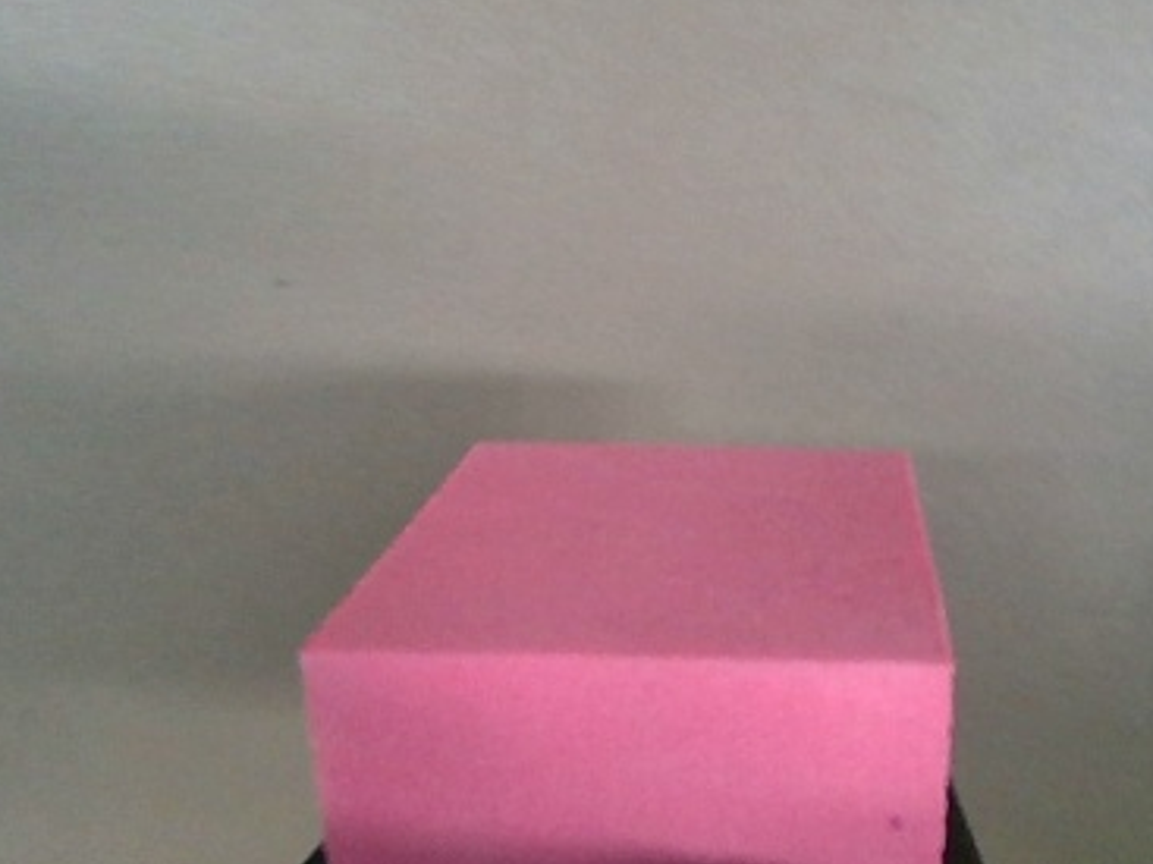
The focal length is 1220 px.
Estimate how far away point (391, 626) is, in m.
0.111
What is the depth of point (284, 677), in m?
0.249
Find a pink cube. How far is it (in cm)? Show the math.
Location: (629, 699)
Edges: (322, 790), (944, 790)
Apparent size = 944 − 322 = 622 px
True size ≈ 5.7 cm
Depth = focal length × true size ÷ apparent size = 1220 × 5.7 ÷ 622 = 11.2 cm
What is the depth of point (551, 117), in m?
0.231
